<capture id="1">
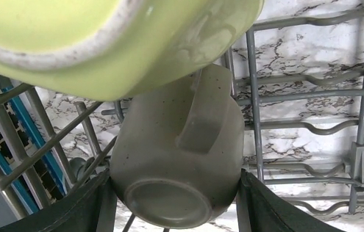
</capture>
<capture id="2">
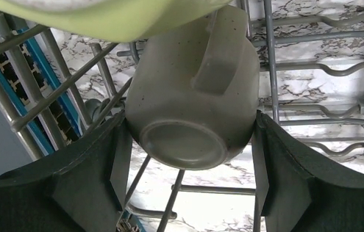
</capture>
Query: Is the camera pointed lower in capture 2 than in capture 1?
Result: yes
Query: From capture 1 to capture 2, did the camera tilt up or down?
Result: down
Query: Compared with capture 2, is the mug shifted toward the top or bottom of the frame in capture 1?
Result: bottom
